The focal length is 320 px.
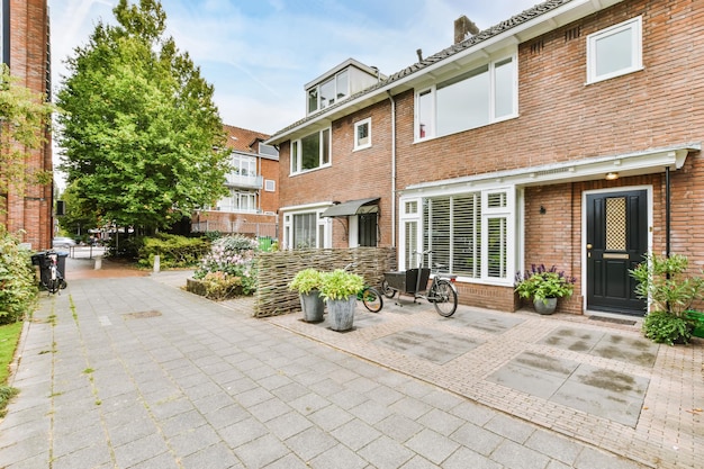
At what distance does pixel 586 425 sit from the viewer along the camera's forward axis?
2.88 meters

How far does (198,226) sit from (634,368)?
29811 millimetres

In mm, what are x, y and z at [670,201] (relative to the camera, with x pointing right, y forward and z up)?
(5698, 5691, 583)

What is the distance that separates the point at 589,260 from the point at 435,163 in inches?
175

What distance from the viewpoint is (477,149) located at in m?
8.30

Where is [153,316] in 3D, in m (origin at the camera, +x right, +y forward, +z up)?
(-4.47, 7.17, -1.85)

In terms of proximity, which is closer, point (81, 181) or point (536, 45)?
point (536, 45)

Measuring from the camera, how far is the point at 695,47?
5535 millimetres

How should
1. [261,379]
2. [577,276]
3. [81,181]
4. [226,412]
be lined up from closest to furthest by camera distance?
[226,412]
[261,379]
[577,276]
[81,181]

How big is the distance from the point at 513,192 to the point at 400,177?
371 centimetres

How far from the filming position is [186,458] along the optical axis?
245 centimetres

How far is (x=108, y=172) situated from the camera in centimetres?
1658

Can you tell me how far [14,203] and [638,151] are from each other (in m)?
18.1

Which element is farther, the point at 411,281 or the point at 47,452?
the point at 411,281

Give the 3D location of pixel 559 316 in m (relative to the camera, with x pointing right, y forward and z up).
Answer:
(4.42, 6.79, -1.75)

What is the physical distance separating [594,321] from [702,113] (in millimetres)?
4064

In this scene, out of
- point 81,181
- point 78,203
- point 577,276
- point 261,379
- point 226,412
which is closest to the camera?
point 226,412

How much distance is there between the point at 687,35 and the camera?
18.4 ft

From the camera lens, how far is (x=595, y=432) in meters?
2.78

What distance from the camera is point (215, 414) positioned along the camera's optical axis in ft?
10.1

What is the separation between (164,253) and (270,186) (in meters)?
19.1

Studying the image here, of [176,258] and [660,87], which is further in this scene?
[176,258]

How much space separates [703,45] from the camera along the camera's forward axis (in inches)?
216
